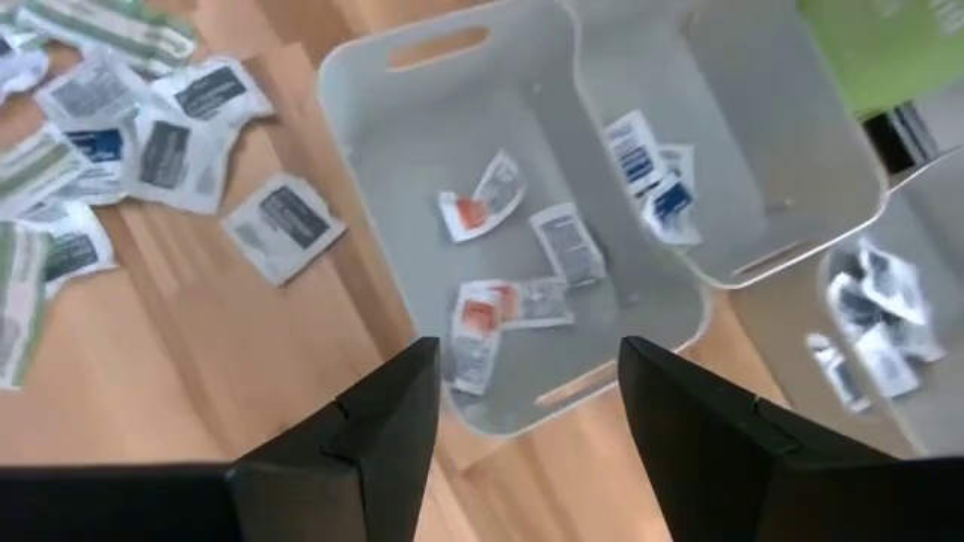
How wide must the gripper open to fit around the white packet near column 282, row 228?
5.3 centimetres.
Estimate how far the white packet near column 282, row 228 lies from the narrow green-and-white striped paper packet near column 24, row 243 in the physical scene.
12.0 centimetres.
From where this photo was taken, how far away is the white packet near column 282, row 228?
27.8 centimetres.
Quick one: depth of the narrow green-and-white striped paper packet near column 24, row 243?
24.1 centimetres.
